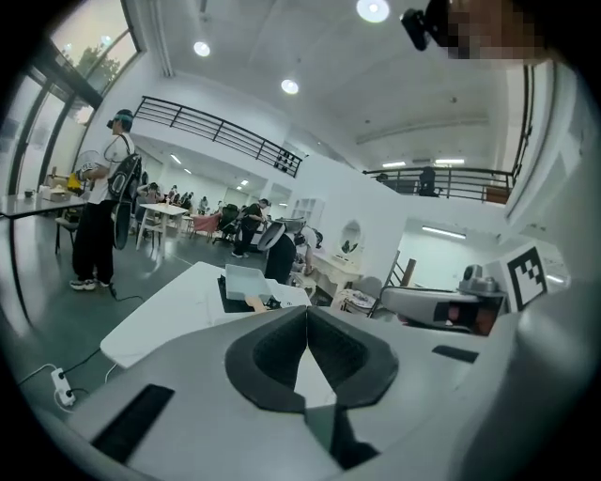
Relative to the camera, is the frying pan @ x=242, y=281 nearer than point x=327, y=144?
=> Yes.
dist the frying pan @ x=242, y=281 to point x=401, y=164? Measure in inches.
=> 317.5 in.
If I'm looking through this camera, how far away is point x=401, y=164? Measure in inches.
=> 221.4 in.
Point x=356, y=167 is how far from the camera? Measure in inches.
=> 258.9 in.
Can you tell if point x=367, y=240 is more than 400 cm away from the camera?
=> No.
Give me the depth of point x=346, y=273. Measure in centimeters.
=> 191.9 cm.
